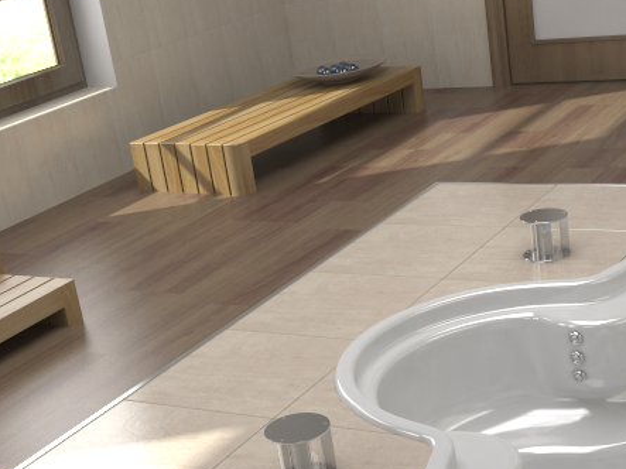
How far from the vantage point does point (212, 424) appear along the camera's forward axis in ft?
10.4

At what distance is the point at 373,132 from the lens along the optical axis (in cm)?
602

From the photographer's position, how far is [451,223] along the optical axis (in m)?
4.46

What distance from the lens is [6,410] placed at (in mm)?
3449

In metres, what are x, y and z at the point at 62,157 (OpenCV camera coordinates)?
(-1.11, -0.34, 5.63)

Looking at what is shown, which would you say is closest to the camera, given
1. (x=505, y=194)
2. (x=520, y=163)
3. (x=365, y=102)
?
(x=505, y=194)

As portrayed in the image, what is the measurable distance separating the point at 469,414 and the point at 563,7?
317 cm

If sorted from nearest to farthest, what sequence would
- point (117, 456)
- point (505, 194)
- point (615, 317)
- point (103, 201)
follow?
1. point (117, 456)
2. point (615, 317)
3. point (505, 194)
4. point (103, 201)

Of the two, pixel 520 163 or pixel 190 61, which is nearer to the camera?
pixel 520 163

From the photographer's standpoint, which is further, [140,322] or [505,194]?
[505,194]

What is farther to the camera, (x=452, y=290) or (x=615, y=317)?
(x=452, y=290)

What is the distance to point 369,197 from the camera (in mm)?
4954

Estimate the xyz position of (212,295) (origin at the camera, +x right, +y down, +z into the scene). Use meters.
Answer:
(-0.33, 0.20, 4.11)

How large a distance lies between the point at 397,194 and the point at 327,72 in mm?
1405

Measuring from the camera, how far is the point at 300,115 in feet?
18.3

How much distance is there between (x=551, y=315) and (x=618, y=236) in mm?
565

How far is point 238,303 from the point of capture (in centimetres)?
401

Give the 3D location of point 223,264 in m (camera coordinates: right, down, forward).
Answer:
(-0.31, 0.11, 4.41)

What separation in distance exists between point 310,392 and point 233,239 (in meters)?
1.50

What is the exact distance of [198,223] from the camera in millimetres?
4956

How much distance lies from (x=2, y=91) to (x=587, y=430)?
10.2 ft

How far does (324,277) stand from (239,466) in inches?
50.6

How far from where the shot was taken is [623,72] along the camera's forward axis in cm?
624
